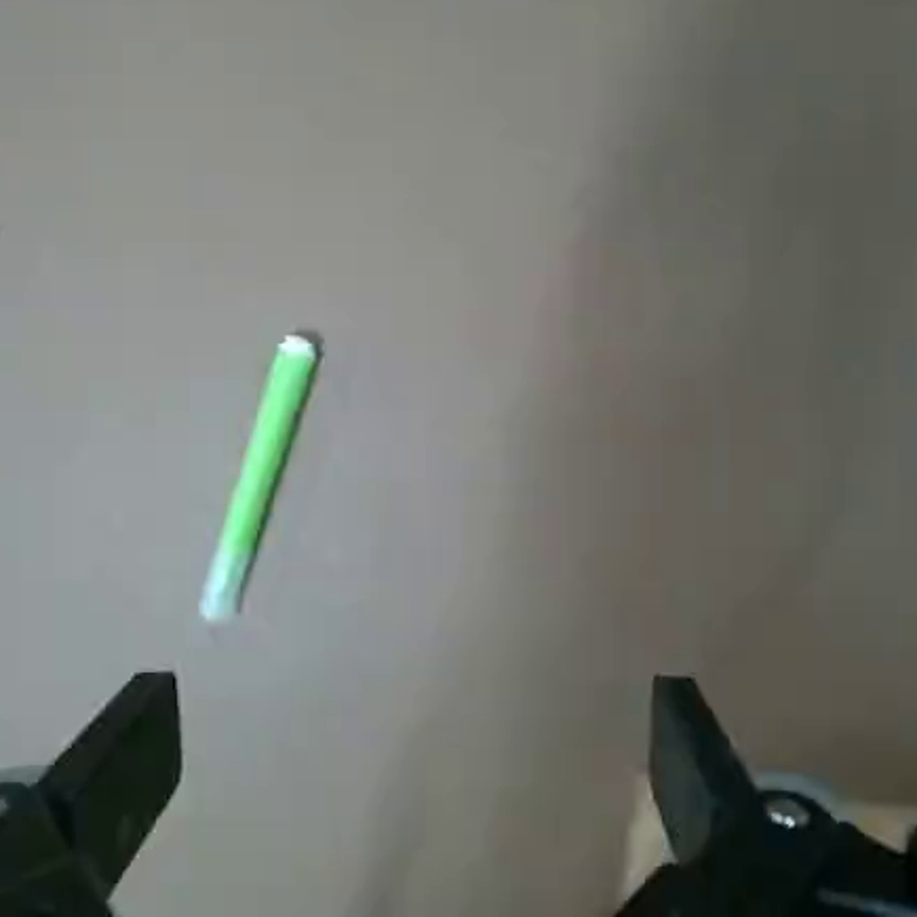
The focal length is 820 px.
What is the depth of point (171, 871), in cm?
37.3
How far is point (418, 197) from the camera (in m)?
0.325
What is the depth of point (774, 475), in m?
0.326
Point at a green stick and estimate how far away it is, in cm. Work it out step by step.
Location: (260, 473)
Endpoints: (215, 622), (301, 337)
Apparent size = sqrt((301 - 215)^2 + (622 - 337)^2) = 298 px
True size ≈ 13.0 cm
Distance from the camera = focal length * true size / apparent size = 820 * 13.0 / 298 = 35.8 cm
